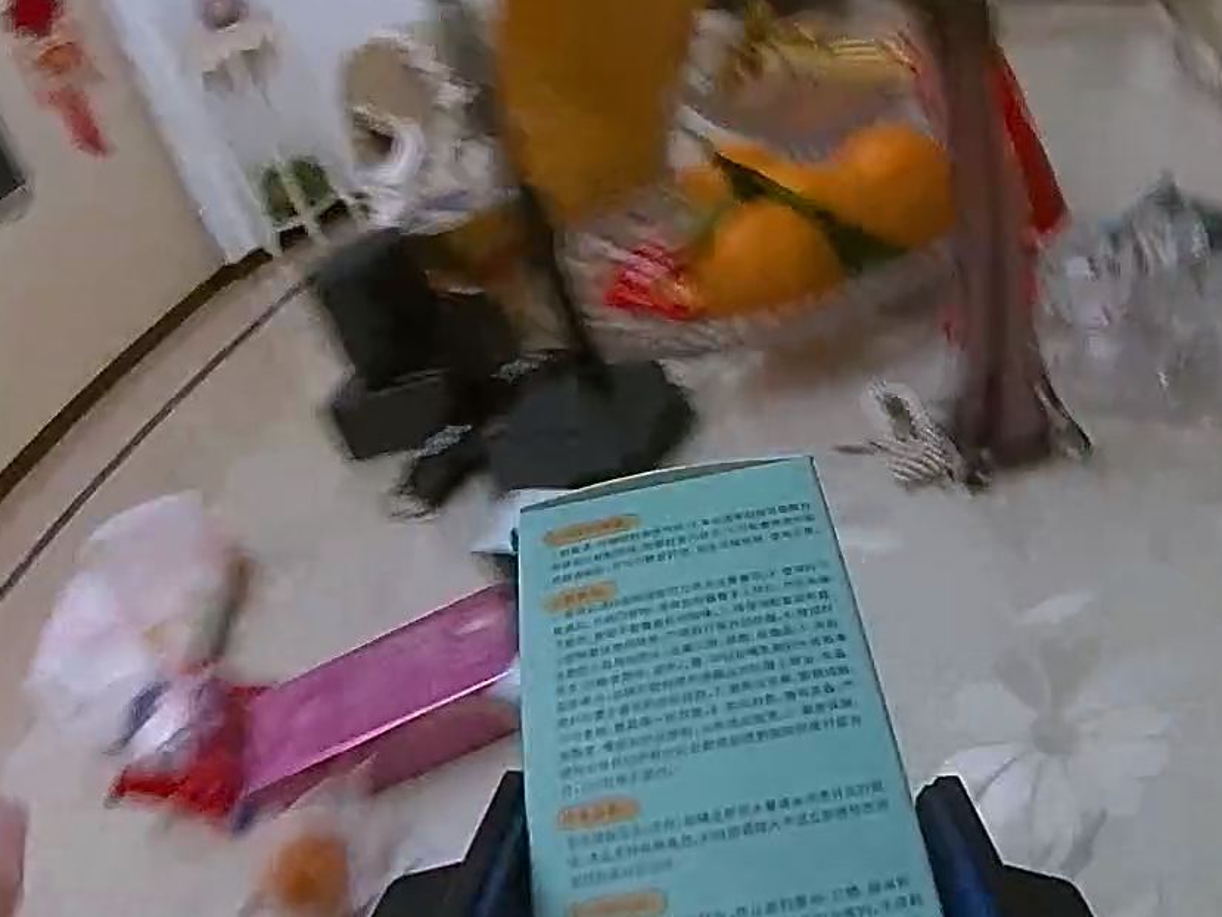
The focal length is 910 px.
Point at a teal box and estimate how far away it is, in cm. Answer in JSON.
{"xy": [721, 776], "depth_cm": 10.5}
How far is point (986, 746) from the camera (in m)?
0.280
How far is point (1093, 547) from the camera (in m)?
0.331
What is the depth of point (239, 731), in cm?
34.8
